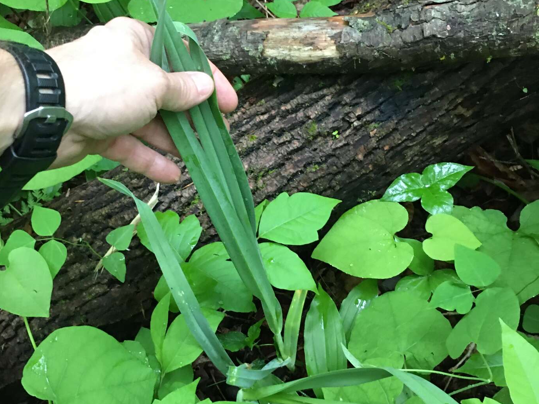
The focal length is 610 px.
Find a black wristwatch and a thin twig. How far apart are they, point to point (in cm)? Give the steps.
Black wristwatch: pixel (31, 130), depth ≈ 29.1 cm
Thin twig: pixel (134, 226), depth ≈ 37.1 cm
Offset across the image ≈ 6.1 cm
Depth offset = 37.1 − 29.1 = 8.0 cm
Straight-line distance = √(offset across the image² + depth offset²) = √(6.1² + 8.0²) = 10.1 cm
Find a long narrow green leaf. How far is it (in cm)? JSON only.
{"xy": [183, 291], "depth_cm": 30.7}
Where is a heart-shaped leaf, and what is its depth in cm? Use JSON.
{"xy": [85, 402], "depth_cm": 32.0}
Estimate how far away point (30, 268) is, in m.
0.34
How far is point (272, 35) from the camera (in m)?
0.39
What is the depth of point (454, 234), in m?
0.35
